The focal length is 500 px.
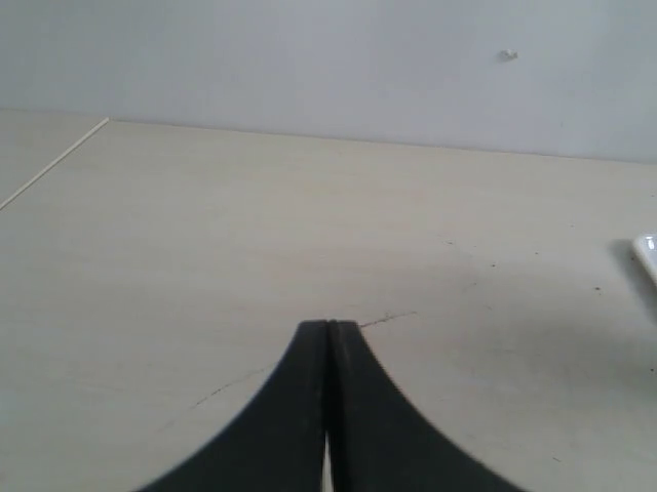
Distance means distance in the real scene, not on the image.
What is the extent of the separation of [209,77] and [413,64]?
0.258m

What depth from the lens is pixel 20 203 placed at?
1.684 ft

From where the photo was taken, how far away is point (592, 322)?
15.83 inches

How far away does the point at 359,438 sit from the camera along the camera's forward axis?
7.1 centimetres

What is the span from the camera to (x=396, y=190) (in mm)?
574

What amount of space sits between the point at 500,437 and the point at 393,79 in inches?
17.74

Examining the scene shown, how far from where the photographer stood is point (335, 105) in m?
0.660

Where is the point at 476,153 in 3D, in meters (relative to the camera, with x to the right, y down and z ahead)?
(0.198, -0.092, 0.669)

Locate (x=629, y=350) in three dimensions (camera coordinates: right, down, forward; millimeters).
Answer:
(224, 94, 378)

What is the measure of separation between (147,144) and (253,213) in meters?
0.223

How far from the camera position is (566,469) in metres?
0.294

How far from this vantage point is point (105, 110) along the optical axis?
2.273 feet

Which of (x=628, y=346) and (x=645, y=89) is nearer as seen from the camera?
(x=628, y=346)

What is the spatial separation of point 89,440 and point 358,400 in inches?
10.92

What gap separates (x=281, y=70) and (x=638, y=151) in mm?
473

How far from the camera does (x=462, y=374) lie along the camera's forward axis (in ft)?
1.151

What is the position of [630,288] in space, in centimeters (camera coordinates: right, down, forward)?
(26.3, 5.7, 44.1)

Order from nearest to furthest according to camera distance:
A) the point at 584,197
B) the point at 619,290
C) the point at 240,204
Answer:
the point at 619,290 < the point at 240,204 < the point at 584,197

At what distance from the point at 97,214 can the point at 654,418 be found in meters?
0.489

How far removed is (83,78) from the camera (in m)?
0.669

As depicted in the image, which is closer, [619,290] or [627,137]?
[619,290]

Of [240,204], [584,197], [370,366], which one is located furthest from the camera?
[584,197]

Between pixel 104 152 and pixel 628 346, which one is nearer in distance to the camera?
pixel 628 346
